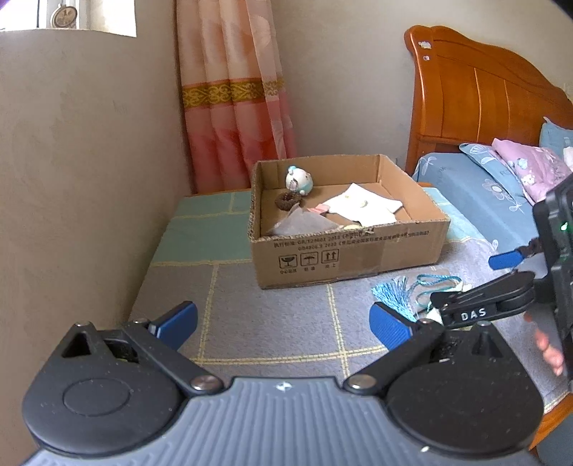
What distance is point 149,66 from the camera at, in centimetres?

The camera is 41.2 cm from point 149,66.

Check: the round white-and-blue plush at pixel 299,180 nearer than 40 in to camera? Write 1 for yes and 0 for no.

1

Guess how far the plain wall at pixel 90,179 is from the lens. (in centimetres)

Approximately 25.6 cm.

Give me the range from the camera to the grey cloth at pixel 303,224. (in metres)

It's roughly 0.365 m from the lens.

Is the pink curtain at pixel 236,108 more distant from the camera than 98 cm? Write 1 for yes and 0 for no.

0

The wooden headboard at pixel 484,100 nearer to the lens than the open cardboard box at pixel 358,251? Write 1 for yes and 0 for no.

0

